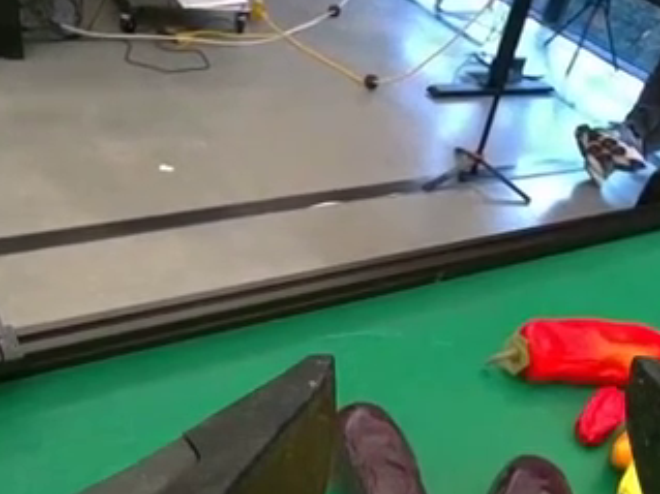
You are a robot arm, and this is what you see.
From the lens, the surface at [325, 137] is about 235 centimeters away.
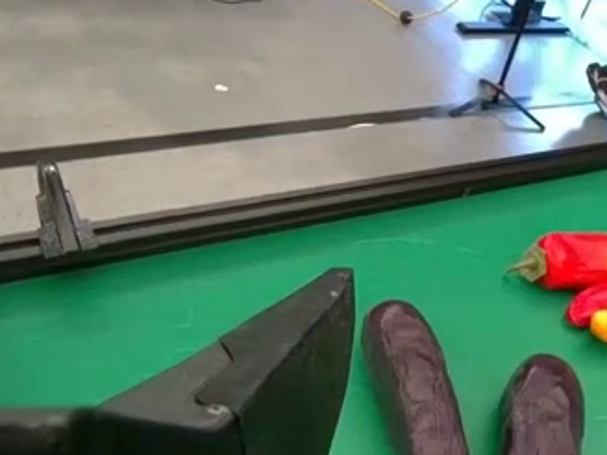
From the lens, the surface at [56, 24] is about 217 centimeters away.
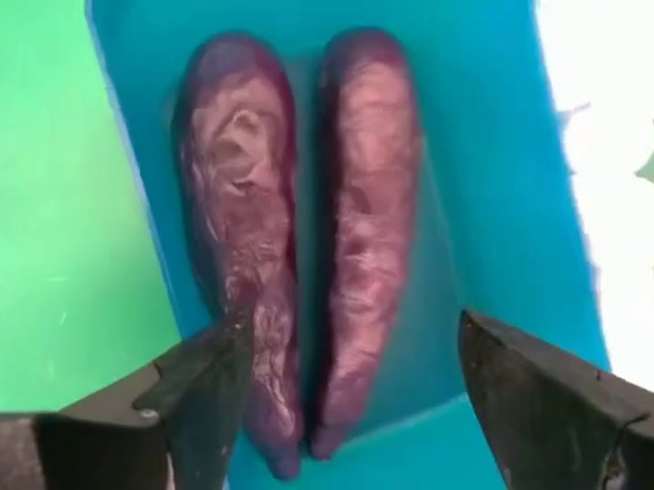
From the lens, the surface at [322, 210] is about 16 centimeters away.
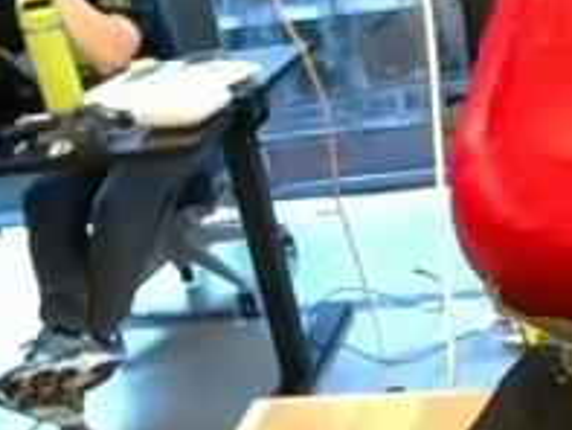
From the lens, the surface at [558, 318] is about 8 centimeters away.
